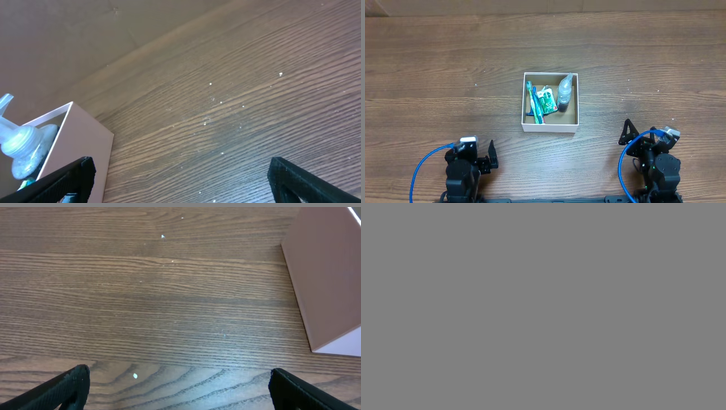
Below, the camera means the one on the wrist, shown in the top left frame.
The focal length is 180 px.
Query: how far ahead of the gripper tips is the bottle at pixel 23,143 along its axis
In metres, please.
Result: The bottle at pixel 23,143 is 0.113 metres ahead.
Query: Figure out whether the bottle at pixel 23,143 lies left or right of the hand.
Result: From what I can see, left.
